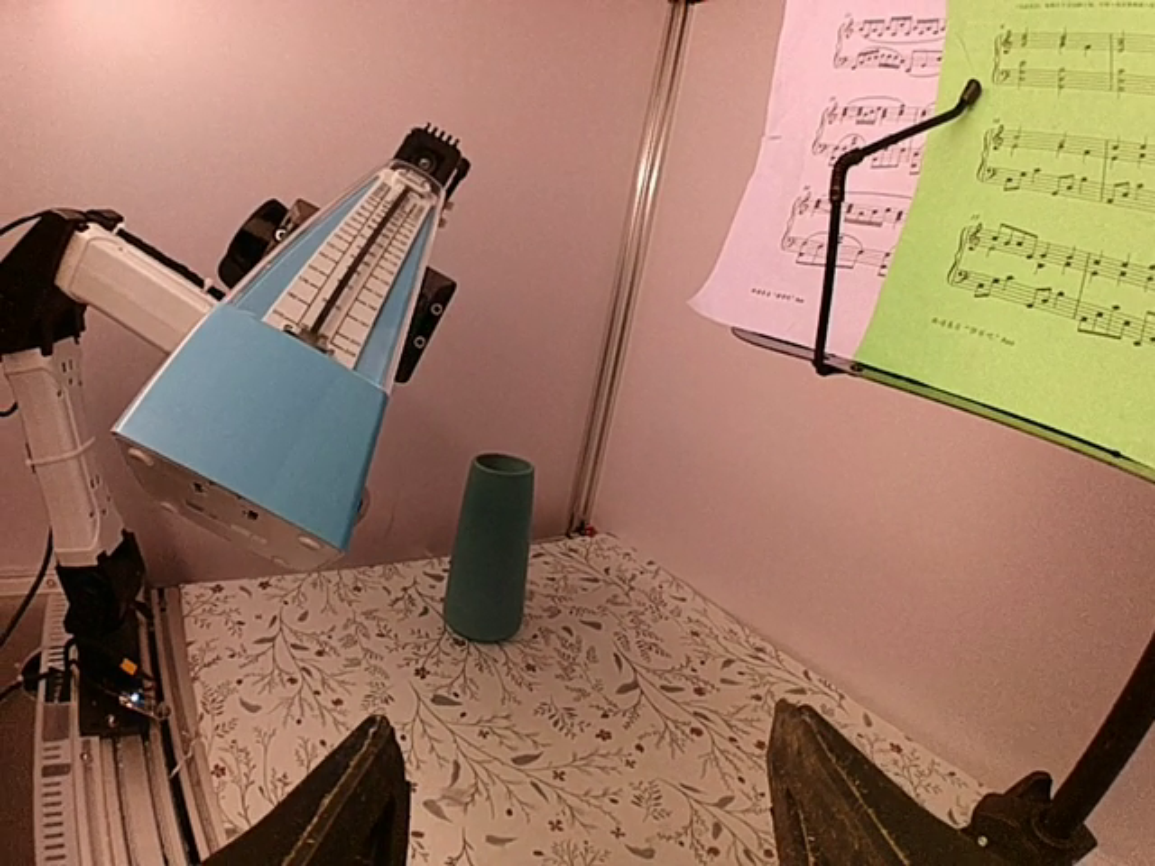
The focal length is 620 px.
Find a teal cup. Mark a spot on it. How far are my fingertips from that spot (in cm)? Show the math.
Where the fingertips would meet: at (588, 743), depth ≈ 9.3 cm
Teal cup: at (491, 545), depth ≈ 67.0 cm
Forward = object depth − fingertip depth = 67.0 − 9.3 = 57.7 cm
Right of the fingertips ≈ -9.9 cm
Down from the fingertips ≈ 7.7 cm
Straight-line distance = √(forward² + right² + down²) = √(57.7² + (-9.9)² + 7.7²) = 59.0 cm
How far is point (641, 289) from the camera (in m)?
0.999
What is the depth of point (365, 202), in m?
0.266
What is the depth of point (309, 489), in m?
0.179
